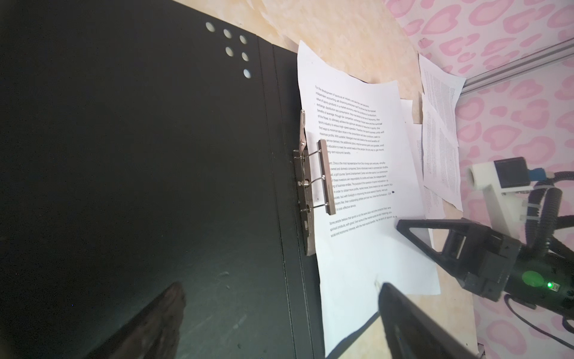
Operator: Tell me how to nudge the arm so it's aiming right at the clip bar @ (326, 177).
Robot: Right by 4.7cm, up by 0.3cm.
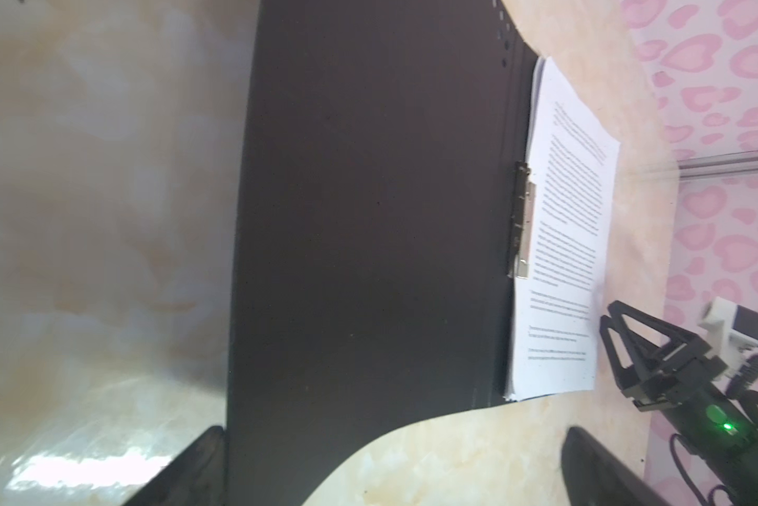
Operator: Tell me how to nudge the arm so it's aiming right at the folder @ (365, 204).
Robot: Left by 1.2cm, up by 2.3cm.
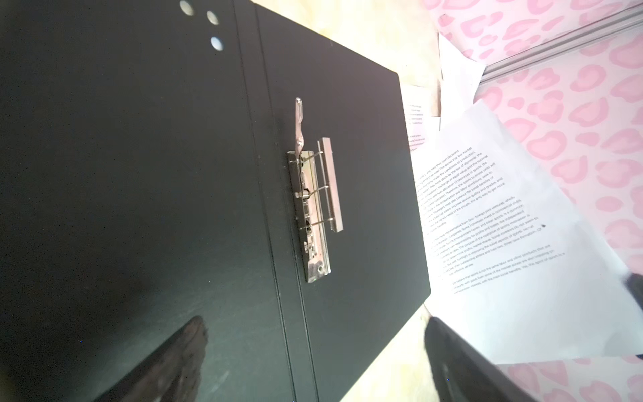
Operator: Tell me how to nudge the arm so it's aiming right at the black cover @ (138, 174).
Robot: Left by 8.4cm, up by 4.9cm.
